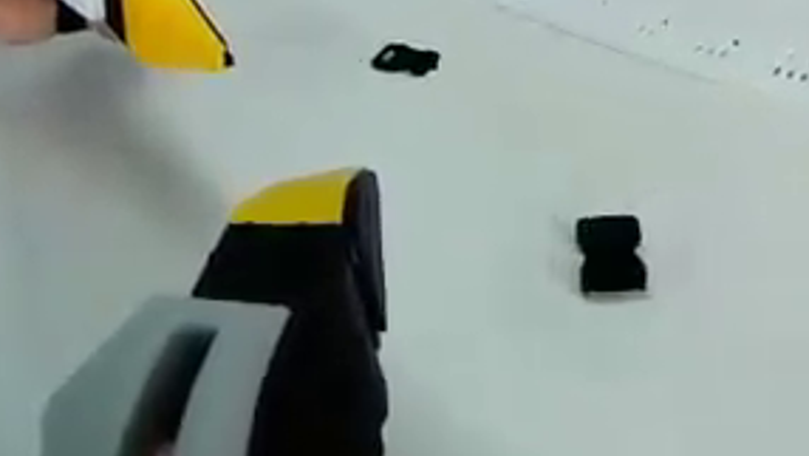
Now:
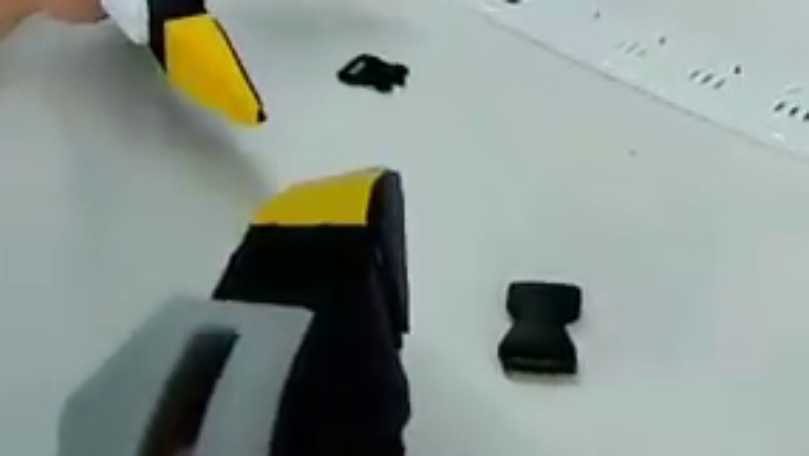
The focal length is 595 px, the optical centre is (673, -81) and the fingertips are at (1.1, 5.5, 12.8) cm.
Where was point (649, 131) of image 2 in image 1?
[669, 95]
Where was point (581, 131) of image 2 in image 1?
[609, 98]
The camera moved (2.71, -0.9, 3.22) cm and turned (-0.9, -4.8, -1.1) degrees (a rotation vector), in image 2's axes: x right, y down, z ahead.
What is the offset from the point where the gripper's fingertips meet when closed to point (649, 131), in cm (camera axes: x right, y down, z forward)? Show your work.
Same point in image 1: (669, 95)
Lens distortion: small
Without the rotation = (669, 95) rotated by (0.9, 4.8, 1.1) degrees = (716, 86)
Shift in x = 716 - 649 = 67 px
Pixels from centre = 716 - 673 = 43 px
Depth = (focal length · move right - pixels from centre · move ahead) / shift = (595 · 2.71 - 43 · 3.22) / 67 = (1612.45 - 138.46) / 67 = 1473.99 / 67 = 22.0 cm
Right of the camera ≈ -0.9 cm
Down from the camera ≈ 8.2 cm
From the fingertips = (right, down, depth) - fingertips = (-0.9, 8.2, 22.0) - (1.1, 5.5, 12.8) = (-2.0, 2.7, 9.2) cm
Between the fingers? no
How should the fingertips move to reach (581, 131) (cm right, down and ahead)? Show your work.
Same point in image 1: (609, 98)
Lens distortion: small
Without the rotation = (609, 98) rotated by (0.9, 4.8, 1.1) degrees = (656, 86)
Shift in x = 656 - 581 = 75 px
Pixels from centre = 656 - 673 = -17 px
Depth = (focal length · move right - pixels from centre · move ahead) / shift = (595 · 2.71 - (-17) · 3.22) / 75 = (1612.45 - (-54.74)) / 75 = 1667.19 / 75 = 22.2 cm
Right of the camera ≈ -3.6 cm
Down from the camera ≈ 8.3 cm
From the fingertips = (right, down, depth) - fingertips = (-3.6, 8.3, 22.2) - (1.1, 5.5, 12.8) = (-4.7, 2.8, 9.4) cm
Between the fingers? no
